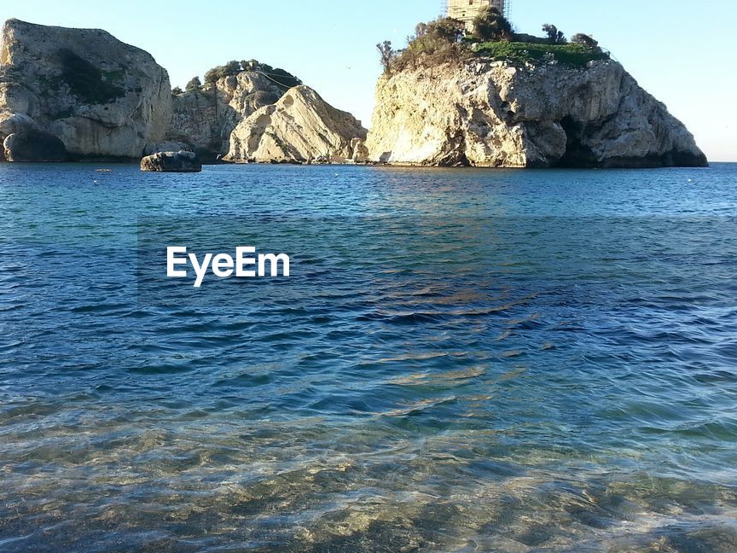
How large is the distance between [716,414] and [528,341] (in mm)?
3560

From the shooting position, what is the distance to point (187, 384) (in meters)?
8.49

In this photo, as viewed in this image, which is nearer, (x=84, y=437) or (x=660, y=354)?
(x=84, y=437)

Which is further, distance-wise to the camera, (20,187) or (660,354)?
(20,187)

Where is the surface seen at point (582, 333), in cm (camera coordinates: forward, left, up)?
(1221, -383, -102)

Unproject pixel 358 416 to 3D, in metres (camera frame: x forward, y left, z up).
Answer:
(7.61, 0.13, -1.63)

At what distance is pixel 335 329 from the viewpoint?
11691 mm

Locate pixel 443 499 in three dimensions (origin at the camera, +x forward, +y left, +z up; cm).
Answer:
(571, -63, -192)

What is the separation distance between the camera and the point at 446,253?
21463 millimetres

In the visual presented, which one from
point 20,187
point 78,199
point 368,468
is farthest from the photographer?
point 20,187

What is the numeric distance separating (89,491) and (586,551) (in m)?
4.03

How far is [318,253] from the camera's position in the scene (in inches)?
840

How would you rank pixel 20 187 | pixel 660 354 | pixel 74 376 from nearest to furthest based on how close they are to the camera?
pixel 74 376 → pixel 660 354 → pixel 20 187

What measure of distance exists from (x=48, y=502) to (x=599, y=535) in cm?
444

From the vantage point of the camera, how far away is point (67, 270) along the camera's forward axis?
55.8 feet

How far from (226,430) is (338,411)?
4.64ft

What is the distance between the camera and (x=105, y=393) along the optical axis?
7.94 meters

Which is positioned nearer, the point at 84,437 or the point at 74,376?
the point at 84,437

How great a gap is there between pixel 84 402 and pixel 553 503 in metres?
5.35

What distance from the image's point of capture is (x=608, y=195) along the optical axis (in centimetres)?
5192

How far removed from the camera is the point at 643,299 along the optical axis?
15571 millimetres

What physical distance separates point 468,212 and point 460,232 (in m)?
8.97

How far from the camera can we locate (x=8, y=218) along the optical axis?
28.7 metres
